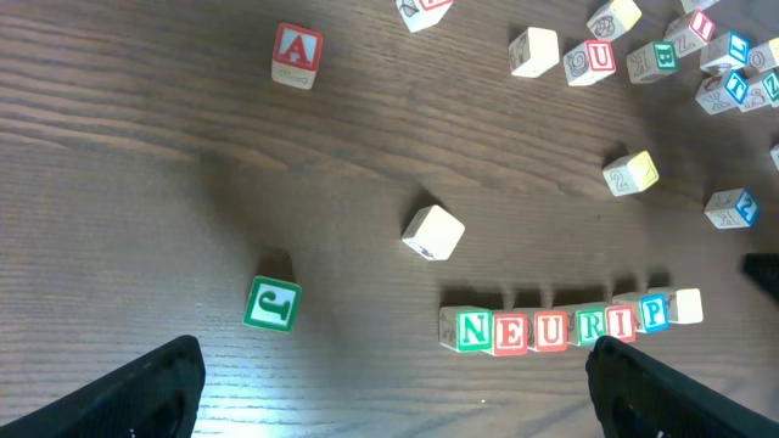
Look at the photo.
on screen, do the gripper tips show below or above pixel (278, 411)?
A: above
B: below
A
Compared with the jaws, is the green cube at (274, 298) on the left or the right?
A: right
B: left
B
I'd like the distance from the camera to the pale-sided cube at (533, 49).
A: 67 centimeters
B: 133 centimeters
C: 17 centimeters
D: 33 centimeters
D
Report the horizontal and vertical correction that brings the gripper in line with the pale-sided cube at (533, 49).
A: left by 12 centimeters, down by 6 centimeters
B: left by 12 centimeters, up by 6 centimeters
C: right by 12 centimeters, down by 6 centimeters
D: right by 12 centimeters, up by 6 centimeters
D
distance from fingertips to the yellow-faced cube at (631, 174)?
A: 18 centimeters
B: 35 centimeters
B
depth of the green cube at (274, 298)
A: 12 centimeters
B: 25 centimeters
B
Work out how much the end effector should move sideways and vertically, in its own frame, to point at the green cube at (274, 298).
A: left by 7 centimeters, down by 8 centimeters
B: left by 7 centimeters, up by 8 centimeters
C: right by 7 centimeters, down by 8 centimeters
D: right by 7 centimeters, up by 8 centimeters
A
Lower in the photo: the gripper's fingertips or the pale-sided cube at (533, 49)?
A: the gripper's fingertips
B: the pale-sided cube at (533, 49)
A
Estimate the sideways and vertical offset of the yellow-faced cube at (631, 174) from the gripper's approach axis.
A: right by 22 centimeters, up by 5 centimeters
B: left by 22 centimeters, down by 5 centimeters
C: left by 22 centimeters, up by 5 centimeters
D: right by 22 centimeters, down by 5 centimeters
D
